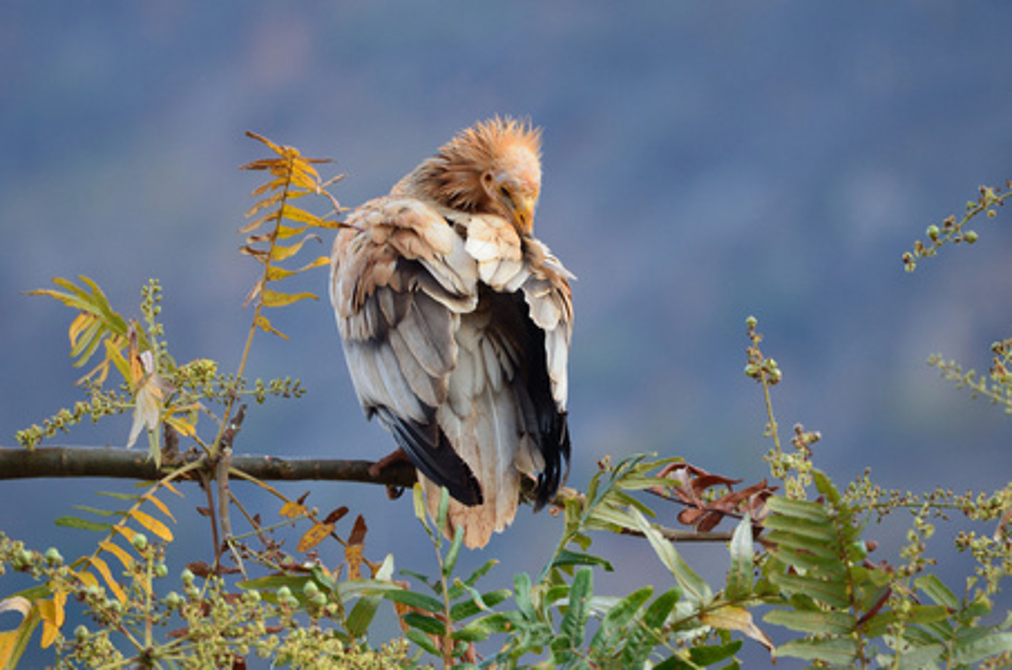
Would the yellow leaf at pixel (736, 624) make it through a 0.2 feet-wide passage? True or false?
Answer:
true
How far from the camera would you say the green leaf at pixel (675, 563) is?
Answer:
7 feet
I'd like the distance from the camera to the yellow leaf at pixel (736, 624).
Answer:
7 feet
